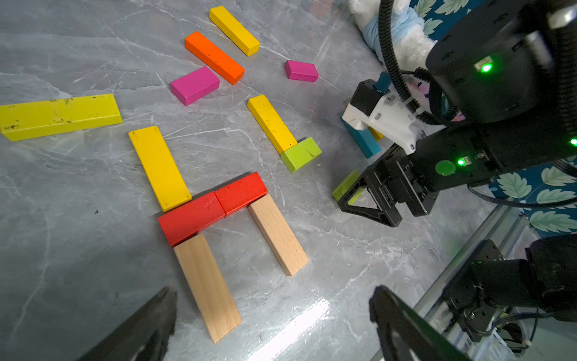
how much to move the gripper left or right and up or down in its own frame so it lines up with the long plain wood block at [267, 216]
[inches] left: 0.6 in; down: 2.2 in
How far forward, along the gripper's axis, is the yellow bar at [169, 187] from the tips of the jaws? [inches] 4.9 in
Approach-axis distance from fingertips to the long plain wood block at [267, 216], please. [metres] 0.137 m
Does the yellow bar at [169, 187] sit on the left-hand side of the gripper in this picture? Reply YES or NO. YES
